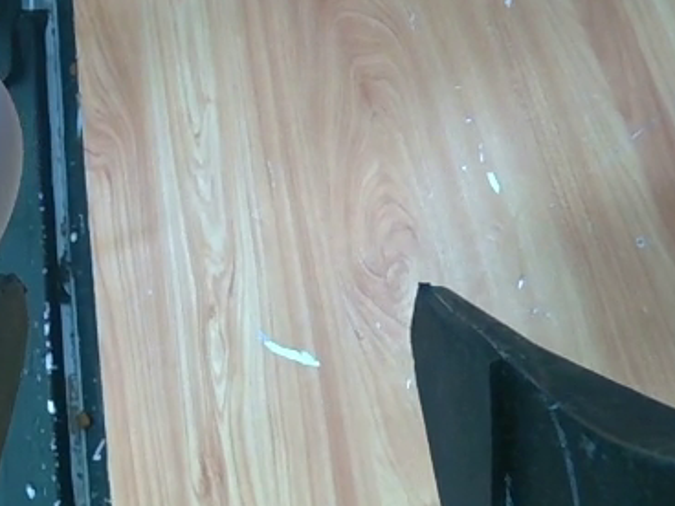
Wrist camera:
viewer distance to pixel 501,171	0.290 meters
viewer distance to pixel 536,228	0.280 meters
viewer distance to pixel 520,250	0.282 meters
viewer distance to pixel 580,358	0.265 meters
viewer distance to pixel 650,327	0.256 meters
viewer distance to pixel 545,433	0.087 meters
